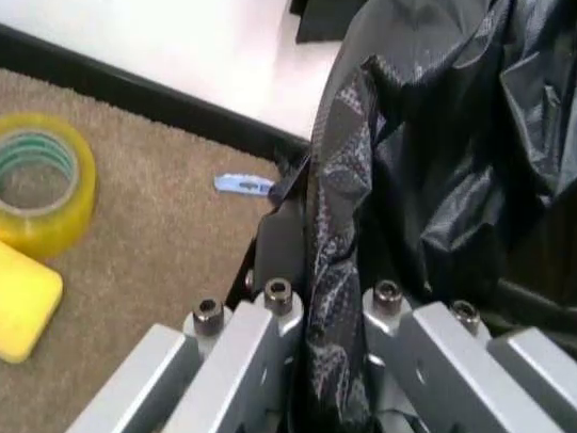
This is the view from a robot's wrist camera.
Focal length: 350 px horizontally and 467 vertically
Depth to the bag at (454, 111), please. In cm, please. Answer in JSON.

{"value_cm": 13.3}

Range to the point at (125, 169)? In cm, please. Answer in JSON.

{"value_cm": 45.8}

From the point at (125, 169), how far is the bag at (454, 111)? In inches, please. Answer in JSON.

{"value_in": 17.0}

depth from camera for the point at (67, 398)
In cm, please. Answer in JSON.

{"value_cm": 34.1}

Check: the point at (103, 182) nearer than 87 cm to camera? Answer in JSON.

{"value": true}

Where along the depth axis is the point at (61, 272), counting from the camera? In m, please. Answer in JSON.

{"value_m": 0.378}

